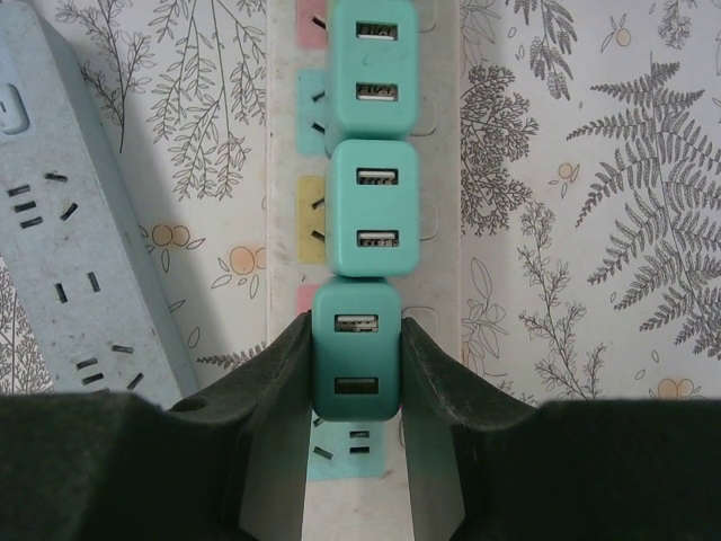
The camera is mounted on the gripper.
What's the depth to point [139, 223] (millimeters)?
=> about 197 millimeters
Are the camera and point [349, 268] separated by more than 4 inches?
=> yes
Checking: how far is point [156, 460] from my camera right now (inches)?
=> about 1.2 inches
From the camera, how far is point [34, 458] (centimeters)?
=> about 3.1 centimeters
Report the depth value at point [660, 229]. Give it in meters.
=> about 0.225 meters
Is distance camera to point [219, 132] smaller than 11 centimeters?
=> no
